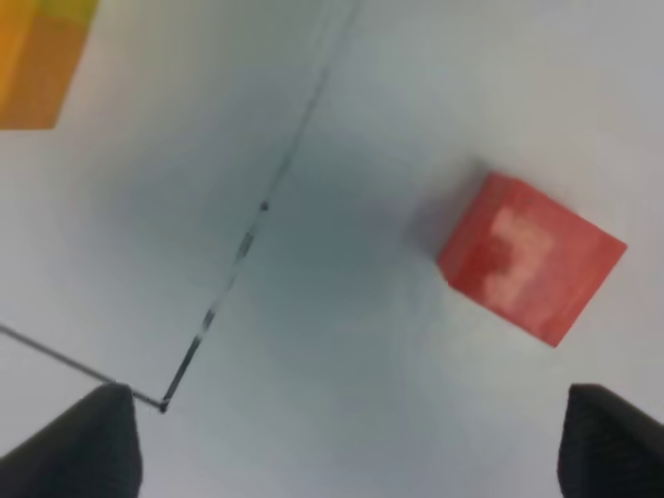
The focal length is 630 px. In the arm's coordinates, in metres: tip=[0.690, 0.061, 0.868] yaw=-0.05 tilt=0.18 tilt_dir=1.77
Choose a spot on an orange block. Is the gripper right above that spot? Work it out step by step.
Orange block: pixel (43, 31)
Where the gripper would land: (359, 260)
Error right in the image ≈ -0.106 m
Error up in the image ≈ 0.082 m
Image right, in the arm's axes = (cos(yaw), sin(yaw)) = (cos(-0.05), sin(-0.05)) = (0.999, -0.050)
Image up, in the arm's axes = (-sin(yaw), cos(yaw)) = (0.050, 0.999)
Move = error right × image right + error up × image up = -0.106 × (0.999, -0.050) + 0.082 × (0.050, 0.999) = (-0.102, 0.087) m
Target = tip + move = (0.690, 0.061) + (-0.102, 0.087) = (0.588, 0.148) m
Distance to move = √((-0.102)² + 0.087²) = 0.134 m
Lined up (within 0.02 m)? 0.134 ≥ 0.02, so no
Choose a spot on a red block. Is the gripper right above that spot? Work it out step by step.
Red block: pixel (526, 258)
Where the gripper would land: (359, 260)
Error right in the image ≈ 0.054 m
Error up in the image ≈ 0.010 m
Image right, in the arm's axes = (cos(yaw), sin(yaw)) = (cos(-0.05), sin(-0.05)) = (0.999, -0.050)
Image up, in the arm's axes = (-sin(yaw), cos(yaw)) = (0.050, 0.999)
Move = error right × image right + error up × image up = 0.054 × (0.999, -0.050) + 0.010 × (0.050, 0.999) = (0.054, 0.007) m
Target = tip + move = (0.690, 0.061) + (0.054, 0.007) = (0.744, 0.068) m
Distance to move = √(0.054² + 0.007²) = 0.054 m
Lined up (within 0.02 m)? 0.054 ≥ 0.02, so no
